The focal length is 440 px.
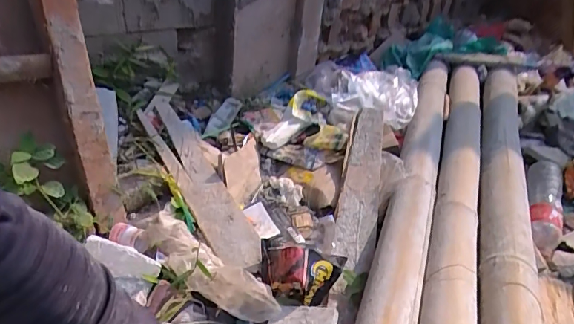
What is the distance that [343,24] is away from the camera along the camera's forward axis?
118.8cm

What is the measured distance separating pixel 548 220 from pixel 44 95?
93.7cm

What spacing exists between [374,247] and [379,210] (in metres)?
0.086

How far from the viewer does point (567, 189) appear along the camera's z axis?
93.6 cm

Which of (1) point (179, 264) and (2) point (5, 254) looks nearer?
(2) point (5, 254)

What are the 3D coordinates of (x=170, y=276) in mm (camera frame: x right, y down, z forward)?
(-179, 176, 670)

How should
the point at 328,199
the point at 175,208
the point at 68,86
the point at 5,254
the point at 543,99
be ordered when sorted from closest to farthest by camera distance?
the point at 5,254 < the point at 68,86 < the point at 175,208 < the point at 328,199 < the point at 543,99

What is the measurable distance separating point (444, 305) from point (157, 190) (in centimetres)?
51.4

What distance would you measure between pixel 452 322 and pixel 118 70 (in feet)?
2.876

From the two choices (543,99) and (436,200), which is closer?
(436,200)

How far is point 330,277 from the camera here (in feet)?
2.216

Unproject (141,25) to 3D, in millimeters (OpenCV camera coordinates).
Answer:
(-356, -332, 1067)

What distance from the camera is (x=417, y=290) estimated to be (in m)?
0.648

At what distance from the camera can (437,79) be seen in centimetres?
119.4

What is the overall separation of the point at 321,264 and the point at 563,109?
857 millimetres

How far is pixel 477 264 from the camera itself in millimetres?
728

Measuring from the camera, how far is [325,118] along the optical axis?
101.9cm

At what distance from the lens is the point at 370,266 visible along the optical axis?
2.381 feet

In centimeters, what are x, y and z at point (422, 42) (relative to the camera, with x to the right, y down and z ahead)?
(41.6, -36.6, 134.4)

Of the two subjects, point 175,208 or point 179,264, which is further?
point 175,208

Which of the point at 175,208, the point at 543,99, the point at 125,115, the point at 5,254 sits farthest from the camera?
the point at 543,99

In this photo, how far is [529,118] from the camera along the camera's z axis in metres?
1.157

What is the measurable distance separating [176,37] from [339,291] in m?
0.720
